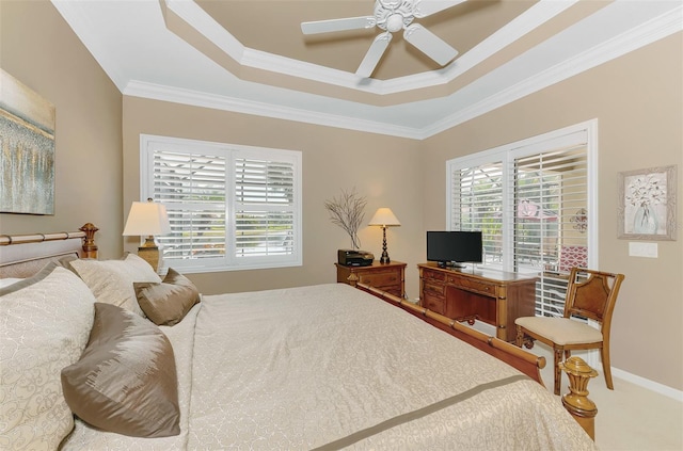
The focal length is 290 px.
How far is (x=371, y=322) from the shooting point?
1737 millimetres

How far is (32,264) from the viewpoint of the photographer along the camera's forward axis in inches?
56.4

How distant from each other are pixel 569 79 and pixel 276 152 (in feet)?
10.6

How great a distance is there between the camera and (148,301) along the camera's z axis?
1619 mm

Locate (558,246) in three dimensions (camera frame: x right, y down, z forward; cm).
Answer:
(218, 21, 293)

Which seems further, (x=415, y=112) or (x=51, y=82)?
(x=415, y=112)

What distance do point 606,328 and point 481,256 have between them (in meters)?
1.43

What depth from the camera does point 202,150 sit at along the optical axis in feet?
11.3

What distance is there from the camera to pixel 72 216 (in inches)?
82.7

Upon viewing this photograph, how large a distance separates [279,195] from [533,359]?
3.21 meters

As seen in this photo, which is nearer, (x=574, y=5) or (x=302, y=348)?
(x=302, y=348)

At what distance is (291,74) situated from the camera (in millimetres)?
3271

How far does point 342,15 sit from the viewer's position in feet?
8.35

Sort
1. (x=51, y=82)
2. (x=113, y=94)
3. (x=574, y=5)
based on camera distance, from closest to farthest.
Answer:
1. (x=51, y=82)
2. (x=574, y=5)
3. (x=113, y=94)

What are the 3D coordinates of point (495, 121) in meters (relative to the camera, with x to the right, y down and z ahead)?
(1.87, -1.27, 3.54)

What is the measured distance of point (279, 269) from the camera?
150 inches

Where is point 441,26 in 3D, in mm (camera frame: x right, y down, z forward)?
(903, -1806, 2645)

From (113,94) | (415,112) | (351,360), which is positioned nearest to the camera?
(351,360)

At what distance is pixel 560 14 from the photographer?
2338 millimetres

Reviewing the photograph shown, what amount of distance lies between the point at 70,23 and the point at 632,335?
193 inches

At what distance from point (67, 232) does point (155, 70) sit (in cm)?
185

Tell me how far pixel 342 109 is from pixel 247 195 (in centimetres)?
167

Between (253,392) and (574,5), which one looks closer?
(253,392)
